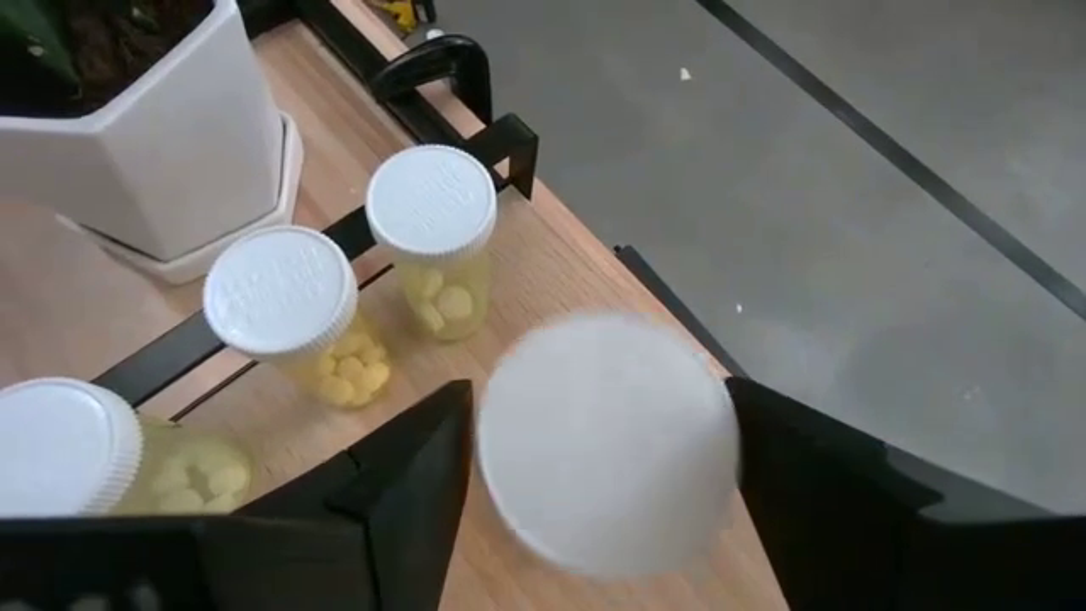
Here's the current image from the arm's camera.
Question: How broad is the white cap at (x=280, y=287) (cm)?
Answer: 2.7 cm

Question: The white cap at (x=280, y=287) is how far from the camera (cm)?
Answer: 10.2 cm

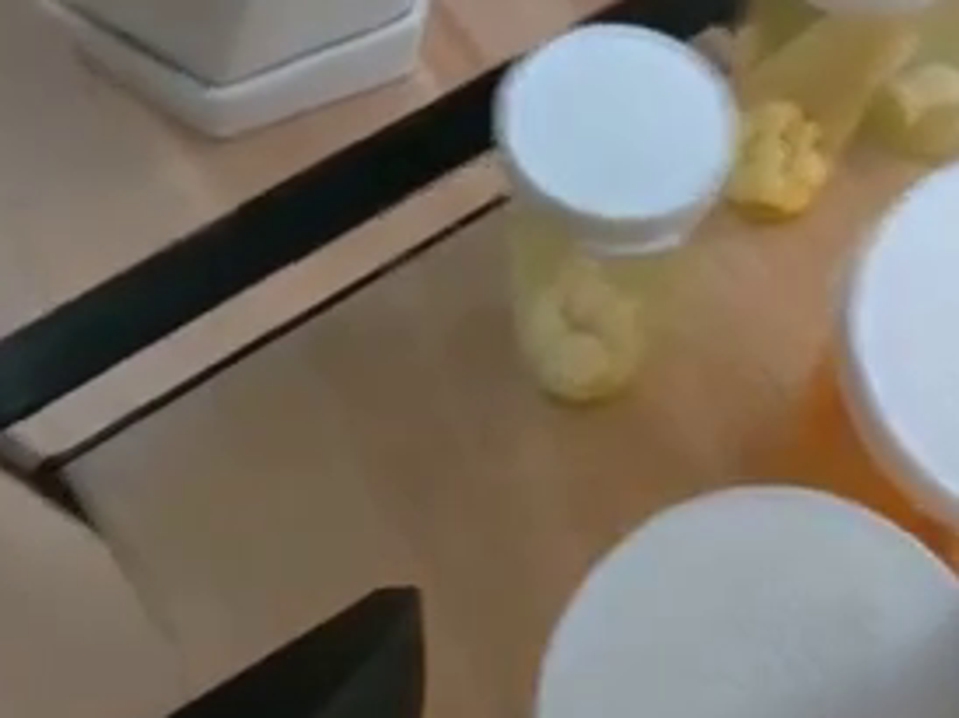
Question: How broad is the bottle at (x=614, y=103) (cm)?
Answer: 2.3 cm

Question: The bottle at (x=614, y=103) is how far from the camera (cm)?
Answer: 12.8 cm

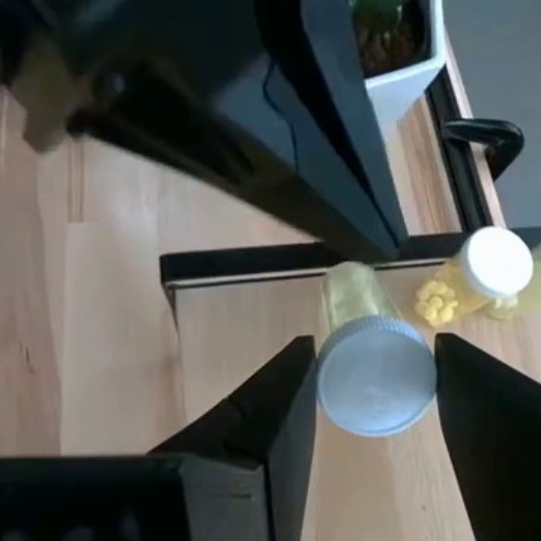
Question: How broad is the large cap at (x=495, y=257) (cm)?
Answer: 2.7 cm

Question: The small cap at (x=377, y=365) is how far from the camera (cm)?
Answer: 9.9 cm

